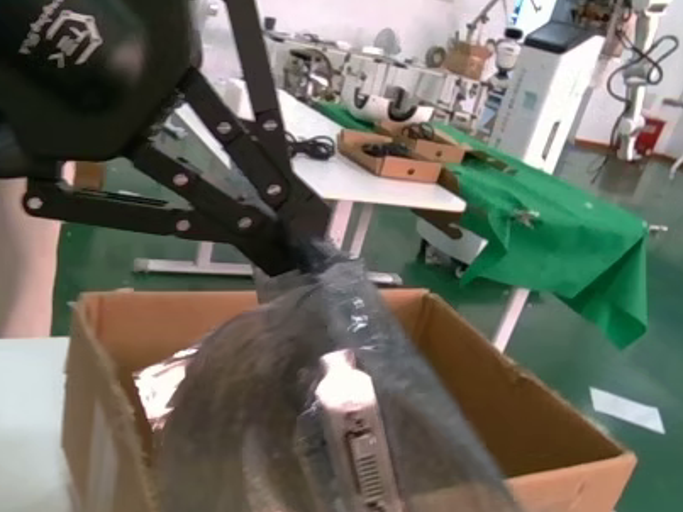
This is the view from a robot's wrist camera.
Give the depth of the surface at <329, 175> relative to the camera.
159 centimetres
Where along the depth axis is the surface at <478, 150>, counting from the camera?
216 centimetres
I'm wondering how far the surface at <478, 150> is from the surface at <304, 153>.
70 centimetres
does the camera sit more than 100 centimetres from the surface at <375, 273>
(yes/no)
Yes
Camera-to-surface at <304, 153> range?
170 centimetres
